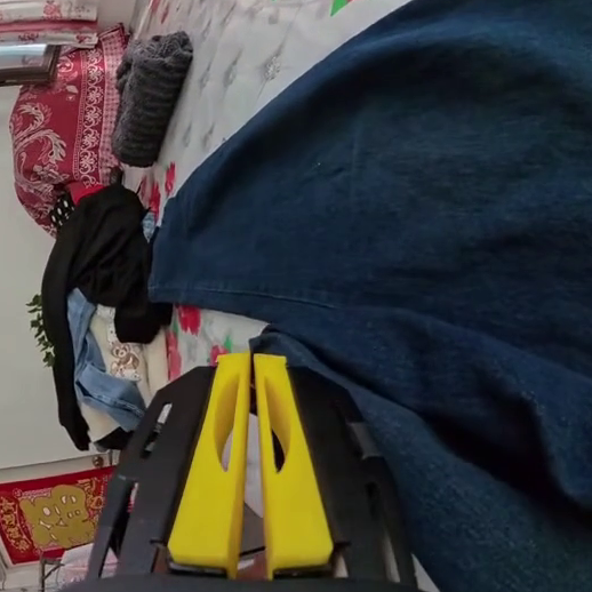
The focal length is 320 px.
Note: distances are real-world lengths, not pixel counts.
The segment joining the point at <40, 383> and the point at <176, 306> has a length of 160 cm.
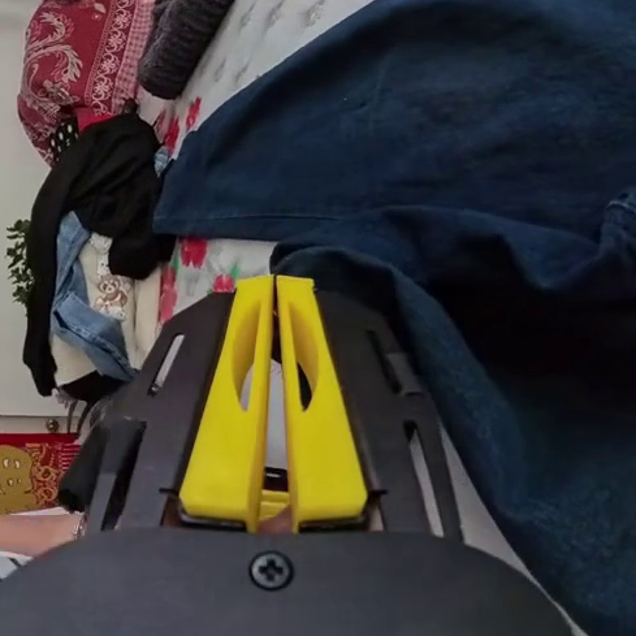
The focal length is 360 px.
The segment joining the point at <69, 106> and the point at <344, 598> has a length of 194 cm.
